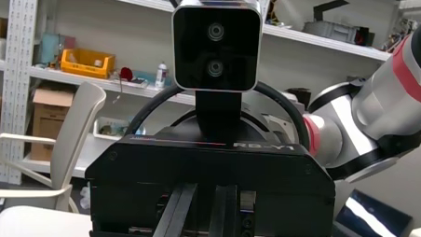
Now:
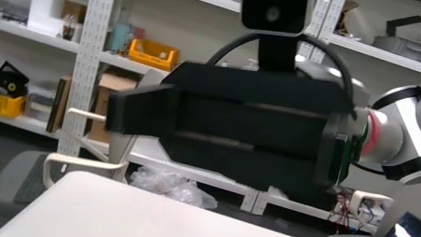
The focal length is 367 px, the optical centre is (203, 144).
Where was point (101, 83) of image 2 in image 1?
[35, 99]
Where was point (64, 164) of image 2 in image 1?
[1, 198]
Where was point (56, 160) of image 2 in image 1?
out of view
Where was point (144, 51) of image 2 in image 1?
[77, 61]
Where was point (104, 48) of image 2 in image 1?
[33, 62]
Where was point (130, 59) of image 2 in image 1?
[63, 71]
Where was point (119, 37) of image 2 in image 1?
[48, 49]
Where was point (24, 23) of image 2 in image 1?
out of view
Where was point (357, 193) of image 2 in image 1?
hidden
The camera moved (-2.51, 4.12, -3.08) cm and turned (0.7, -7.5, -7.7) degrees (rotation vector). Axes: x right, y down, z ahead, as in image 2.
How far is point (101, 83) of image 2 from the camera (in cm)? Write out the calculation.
Match in image 1: (35, 99)
Lens distortion: small
With the camera's turn undone = (35, 99) rotated by (-0.7, 7.5, 7.7) degrees = (97, 88)
Shift in y = 88 - 83 = 5 px, too small to triangulate
Depth ≈ 252.3 cm
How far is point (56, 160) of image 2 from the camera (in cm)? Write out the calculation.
Match in image 1: out of view, so can't triangulate
Depth ≈ 112.2 cm
